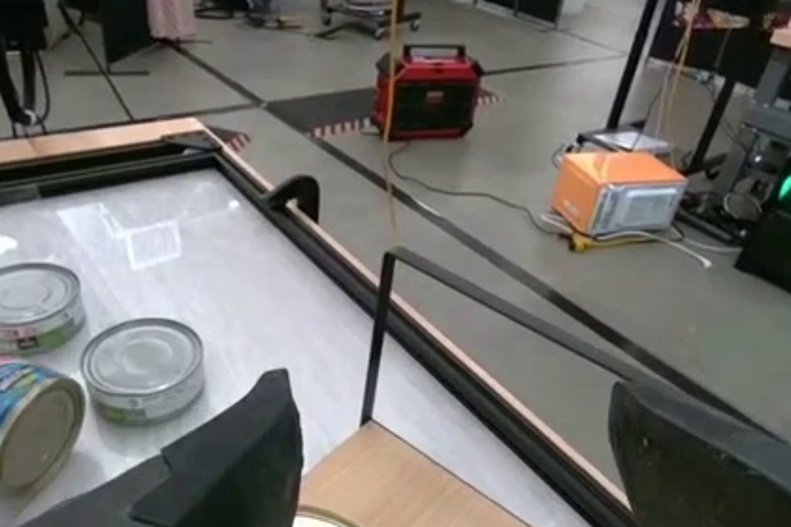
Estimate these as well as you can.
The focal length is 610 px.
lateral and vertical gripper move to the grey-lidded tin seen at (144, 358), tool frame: 0.20 m left, then 0.14 m down
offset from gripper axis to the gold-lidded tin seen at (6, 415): 0.23 m left, then 0.12 m down
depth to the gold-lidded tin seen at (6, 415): 0.33 m
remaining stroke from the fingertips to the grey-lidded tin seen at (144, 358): 0.31 m
